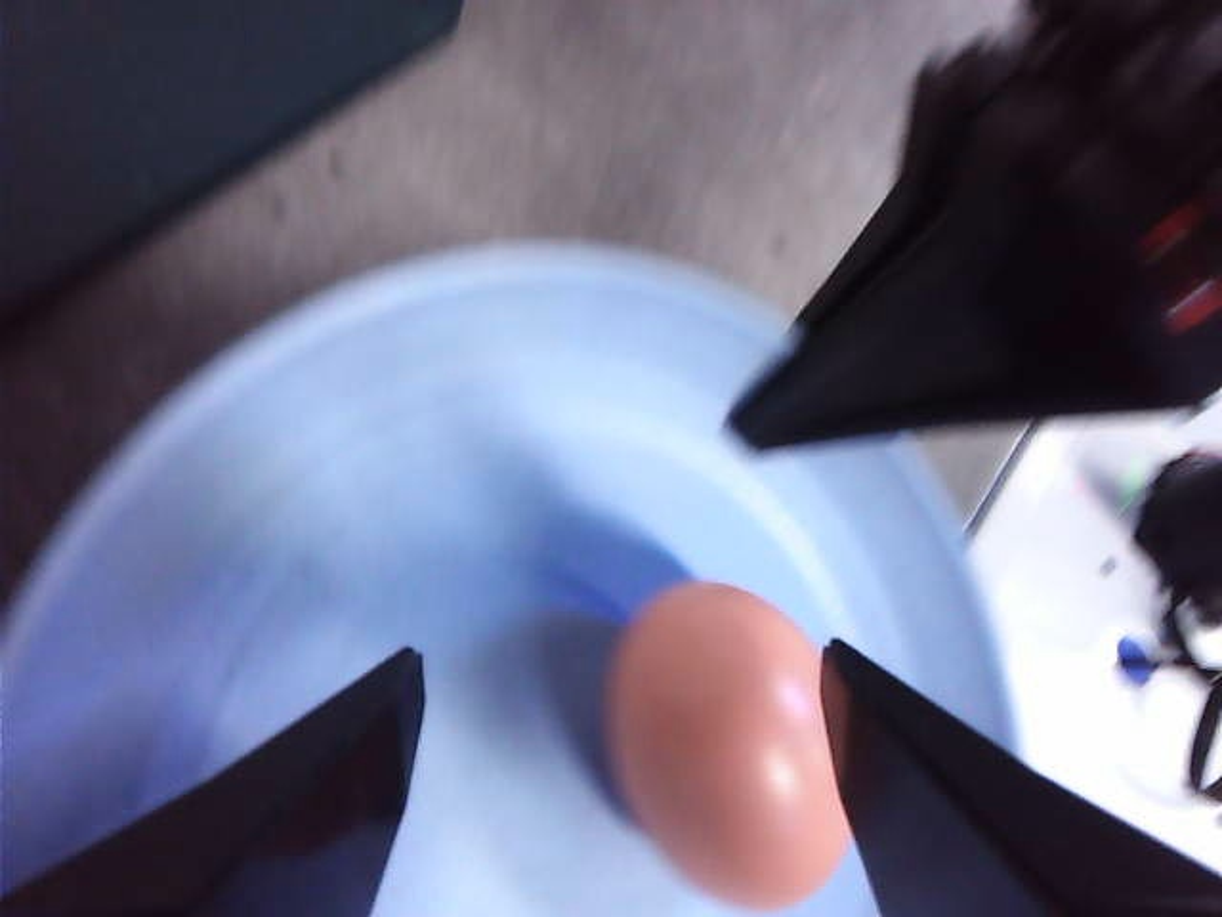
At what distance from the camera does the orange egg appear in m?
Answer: Approximately 0.168 m.
